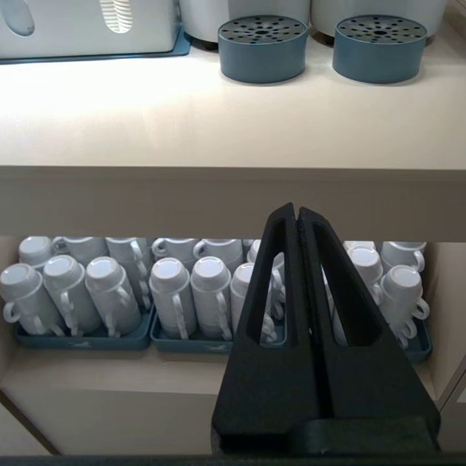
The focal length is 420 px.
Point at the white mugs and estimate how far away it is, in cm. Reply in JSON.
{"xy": [104, 290], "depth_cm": 76.8}
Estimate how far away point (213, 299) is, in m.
0.762
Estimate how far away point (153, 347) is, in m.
0.841
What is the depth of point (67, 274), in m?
0.764
